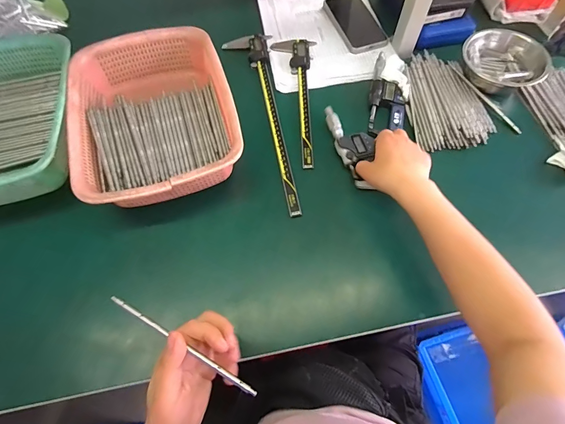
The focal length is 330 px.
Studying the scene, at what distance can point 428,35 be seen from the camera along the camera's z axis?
22.44 inches

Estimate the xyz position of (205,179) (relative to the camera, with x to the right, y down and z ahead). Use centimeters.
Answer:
(-10.5, -4.4, 44.4)

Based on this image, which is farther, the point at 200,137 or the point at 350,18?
the point at 350,18

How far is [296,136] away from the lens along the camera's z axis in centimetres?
51.1

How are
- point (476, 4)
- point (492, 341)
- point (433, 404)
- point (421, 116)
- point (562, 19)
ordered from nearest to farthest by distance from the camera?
point (492, 341), point (421, 116), point (562, 19), point (476, 4), point (433, 404)

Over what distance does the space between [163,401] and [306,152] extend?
1.188 feet

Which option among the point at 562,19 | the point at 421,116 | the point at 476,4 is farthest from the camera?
the point at 476,4

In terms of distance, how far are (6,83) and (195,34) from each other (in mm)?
317

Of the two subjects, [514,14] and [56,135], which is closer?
[56,135]

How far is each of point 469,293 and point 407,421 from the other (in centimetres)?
23.0

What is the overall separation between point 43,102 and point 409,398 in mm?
712

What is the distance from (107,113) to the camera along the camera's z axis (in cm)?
47.0

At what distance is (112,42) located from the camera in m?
0.512

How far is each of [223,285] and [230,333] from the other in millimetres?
138

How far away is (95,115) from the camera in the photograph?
468 mm

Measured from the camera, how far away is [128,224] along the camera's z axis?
1.491ft

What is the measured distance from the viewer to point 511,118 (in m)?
0.524

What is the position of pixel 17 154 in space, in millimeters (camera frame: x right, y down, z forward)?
(-395, -86, 485)

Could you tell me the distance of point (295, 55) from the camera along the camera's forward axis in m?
0.581

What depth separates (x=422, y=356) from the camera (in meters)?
0.849

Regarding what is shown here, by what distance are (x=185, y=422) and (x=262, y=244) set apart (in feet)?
0.738

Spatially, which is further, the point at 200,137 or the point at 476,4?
the point at 476,4

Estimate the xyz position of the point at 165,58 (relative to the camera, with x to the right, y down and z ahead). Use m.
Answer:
(-0.197, -0.259, 0.550)
